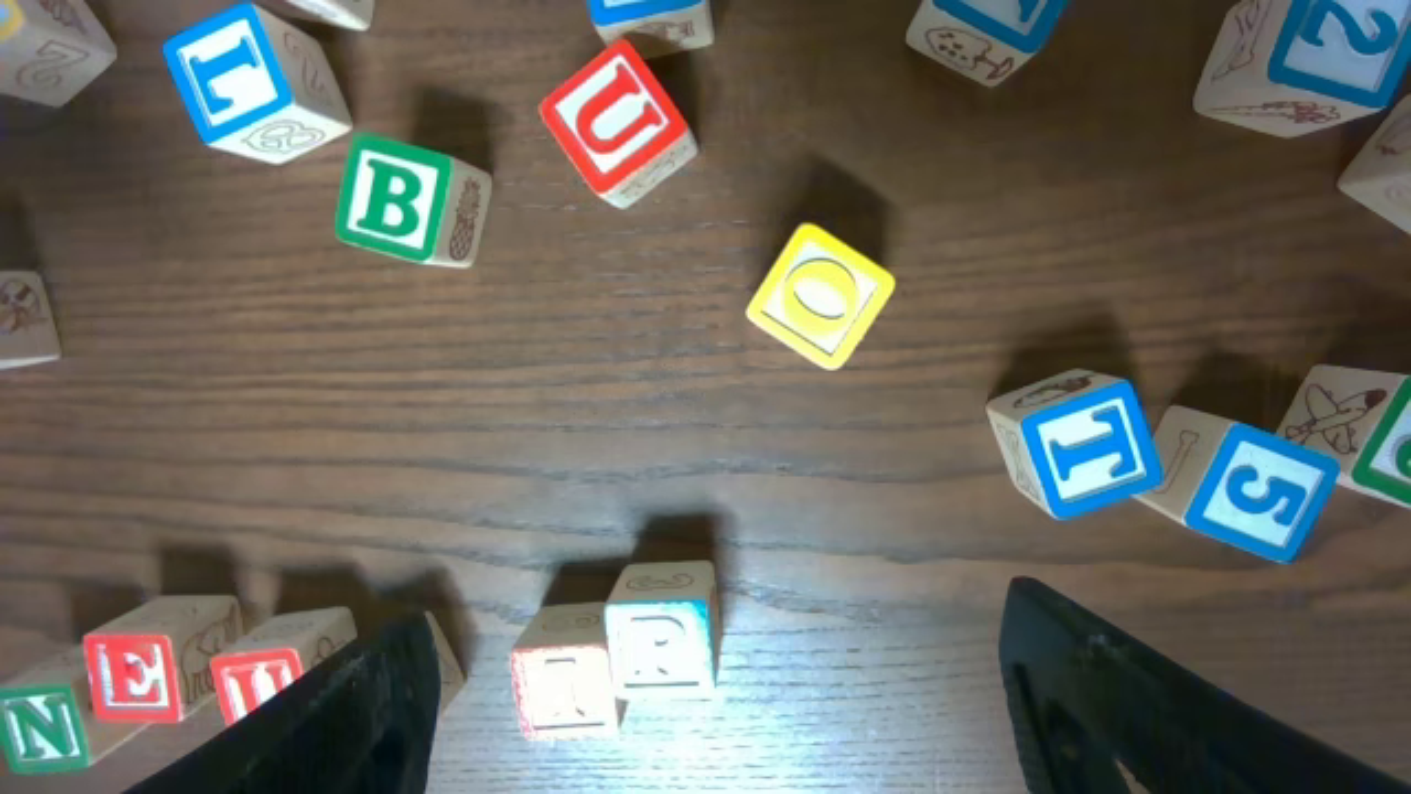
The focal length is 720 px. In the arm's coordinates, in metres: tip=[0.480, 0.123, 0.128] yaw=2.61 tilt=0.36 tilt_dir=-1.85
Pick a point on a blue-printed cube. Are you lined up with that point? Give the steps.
Blue-printed cube: pixel (252, 73)
Spot straight below the gripper: (739, 471)
Gap right in the picture ~ -0.133 m
Gap up in the picture ~ 0.114 m
Picture right, in the arm's axes = (cos(yaw), sin(yaw)) = (cos(2.61), sin(2.61)) = (-0.862, 0.507)
Picture up, in the arm's axes = (-sin(yaw), cos(yaw)) = (-0.507, -0.862)
Move = gap right * picture right + gap up * picture up = -0.133 * (-0.862, 0.507) + 0.114 * (-0.507, -0.862) = (0.057, -0.166) m
Goal = tip + move = (0.480, 0.123) + (0.057, -0.166) = (0.537, -0.043) m
Length of the move = sqrt(0.057**2 + (-0.166)**2) = 0.176 m
Lined up (within 0.02 m)? 0.176 >= 0.02, so no
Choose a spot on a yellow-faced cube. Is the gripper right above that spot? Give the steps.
Yellow-faced cube: pixel (825, 290)
Spot straight below the gripper: (739, 471)
Gap right in the picture ~ 0.023 m
Gap up in the picture ~ 0.055 m
Picture right, in the arm's axes = (cos(yaw), sin(yaw)) = (cos(2.61), sin(2.61)) = (-0.862, 0.507)
Picture up, in the arm's axes = (-sin(yaw), cos(yaw)) = (-0.507, -0.862)
Move = gap right * picture right + gap up * picture up = 0.023 * (-0.862, 0.507) + 0.055 * (-0.507, -0.862) = (-0.048, -0.036) m
Goal = tip + move = (0.480, 0.123) + (-0.048, -0.036) = (0.432, 0.087) m
Length of the move = sqrt((-0.048)**2 + (-0.036)**2) = 0.060 m
Lined up (within 0.02 m)? 0.060 >= 0.02, so no
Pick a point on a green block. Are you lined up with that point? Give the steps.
Green block: pixel (400, 175)
Spot straight below the gripper: (739, 471)
Gap right in the picture ~ -0.092 m
Gap up in the picture ~ 0.086 m
Picture right, in the arm's axes = (cos(yaw), sin(yaw)) = (cos(2.61), sin(2.61)) = (-0.862, 0.507)
Picture up, in the arm's axes = (-sin(yaw), cos(yaw)) = (-0.507, -0.862)
Move = gap right * picture right + gap up * picture up = -0.092 * (-0.862, 0.507) + 0.086 * (-0.507, -0.862) = (0.036, -0.121) m
Goal = tip + move = (0.480, 0.123) + (0.036, -0.121) = (0.516, 0.002) m
Length of the move = sqrt(0.036**2 + (-0.121)**2) = 0.126 m
Lined up (within 0.02 m)? 0.126 >= 0.02, so no
